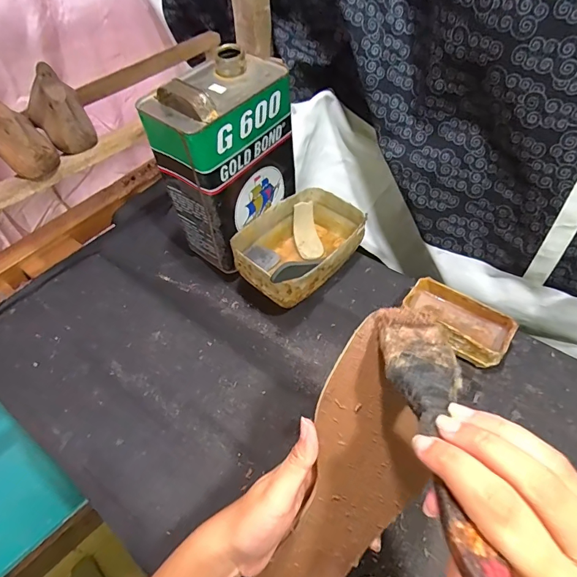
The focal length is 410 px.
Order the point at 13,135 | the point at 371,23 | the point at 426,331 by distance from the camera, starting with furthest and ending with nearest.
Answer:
the point at 371,23, the point at 13,135, the point at 426,331

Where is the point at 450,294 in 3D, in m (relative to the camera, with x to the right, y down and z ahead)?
(0.213, 0.008, 0.539)

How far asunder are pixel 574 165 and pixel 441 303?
0.225 meters

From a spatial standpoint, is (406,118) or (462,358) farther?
(406,118)

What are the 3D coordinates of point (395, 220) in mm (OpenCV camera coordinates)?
(212, -136, 814)

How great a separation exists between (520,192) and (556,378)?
250 millimetres

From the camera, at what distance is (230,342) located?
0.547 m

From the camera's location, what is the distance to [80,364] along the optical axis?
52.7cm

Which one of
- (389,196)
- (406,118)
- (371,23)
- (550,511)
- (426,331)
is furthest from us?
(389,196)

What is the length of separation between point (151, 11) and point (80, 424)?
840mm

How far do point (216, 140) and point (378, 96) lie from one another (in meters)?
0.294

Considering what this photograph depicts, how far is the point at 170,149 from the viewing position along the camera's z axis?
506mm

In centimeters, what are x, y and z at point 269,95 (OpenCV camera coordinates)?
(-2.3, -22.6, 47.9)

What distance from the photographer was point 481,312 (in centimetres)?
51.5

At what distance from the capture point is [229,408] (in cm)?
47.8

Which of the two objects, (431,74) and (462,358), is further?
(431,74)

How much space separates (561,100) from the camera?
1.520 ft

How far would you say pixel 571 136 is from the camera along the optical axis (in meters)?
0.476

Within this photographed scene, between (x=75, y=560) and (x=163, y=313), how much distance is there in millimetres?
943

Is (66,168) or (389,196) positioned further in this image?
(389,196)

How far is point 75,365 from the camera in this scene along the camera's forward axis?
52.7cm

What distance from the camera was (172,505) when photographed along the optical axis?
411 mm

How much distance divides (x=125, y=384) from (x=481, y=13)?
60.5 cm
